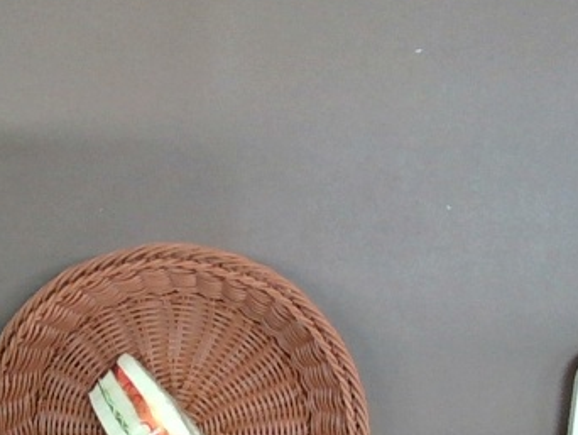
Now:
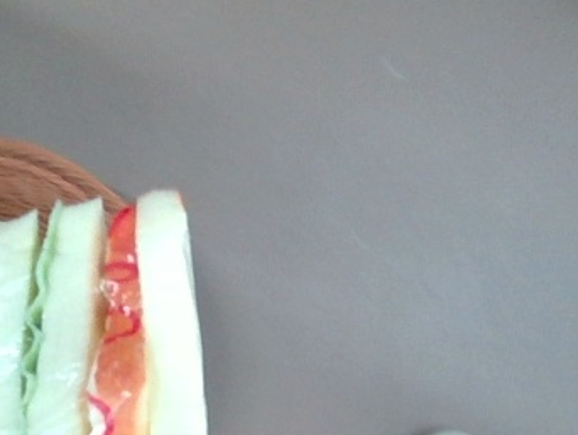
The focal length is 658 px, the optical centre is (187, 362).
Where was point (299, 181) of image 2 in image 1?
[376, 178]
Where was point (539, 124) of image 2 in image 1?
[569, 37]
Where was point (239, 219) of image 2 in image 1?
[335, 232]
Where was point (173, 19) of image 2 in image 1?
[213, 89]
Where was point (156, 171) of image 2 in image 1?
[248, 221]
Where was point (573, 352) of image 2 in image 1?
out of view
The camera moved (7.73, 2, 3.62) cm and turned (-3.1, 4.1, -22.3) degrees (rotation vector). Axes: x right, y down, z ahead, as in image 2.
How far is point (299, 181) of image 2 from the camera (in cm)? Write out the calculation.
Match in image 1: (376, 178)
Lens distortion: small
Corrected for the turn = (376, 178) rotated by (3.1, -4.1, 22.3) degrees = (391, 221)
Shift in x = 391 - 299 = 92 px
Pixels from centre = 391 - 187 = 204 px
Depth = (focal length * move right - pixels from centre * move ahead) / shift = (658 * 7.73 - 204 * 3.62) / 92 = (5086.34 - 738.48) / 92 = 4347.86 / 92 = 47.3 cm
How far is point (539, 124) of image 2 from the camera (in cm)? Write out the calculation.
Match in image 1: (569, 37)
Lens distortion: small
Corrected for the turn = (569, 37) rotated by (3.1, -4.1, 22.3) degrees = (614, 167)
Shift in x = 614 - 539 = 75 px
Pixels from centre = 614 - 187 = 427 px
Depth = (focal length * move right - pixels from centre * move ahead) / shift = (658 * 7.73 - 427 * 3.62) / 75 = (5086.34 - 1545.74) / 75 = 3540.6 / 75 = 47.2 cm
